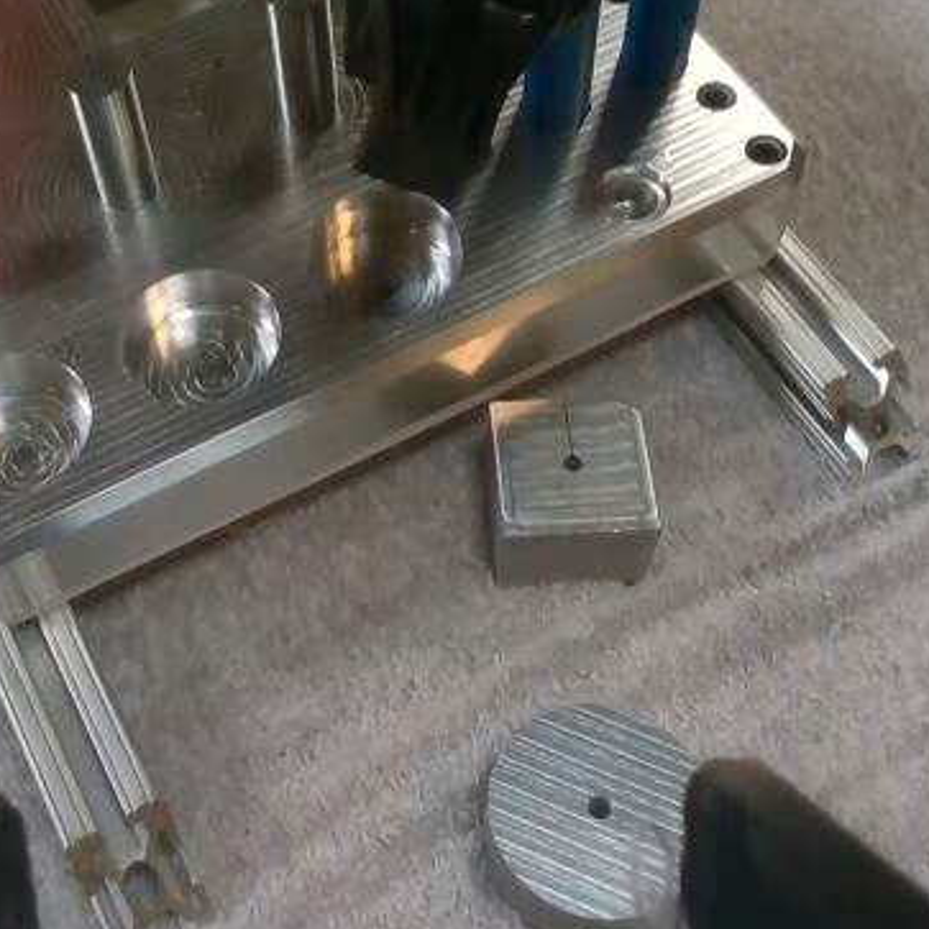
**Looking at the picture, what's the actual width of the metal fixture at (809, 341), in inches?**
1.2 in

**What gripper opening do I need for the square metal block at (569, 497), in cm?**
4.0 cm

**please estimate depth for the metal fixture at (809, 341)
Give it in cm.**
41.9 cm

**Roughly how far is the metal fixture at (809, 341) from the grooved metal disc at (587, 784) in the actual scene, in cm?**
14.1 cm

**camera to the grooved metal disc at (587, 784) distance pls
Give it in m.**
0.355 m

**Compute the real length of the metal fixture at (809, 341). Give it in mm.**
62 mm

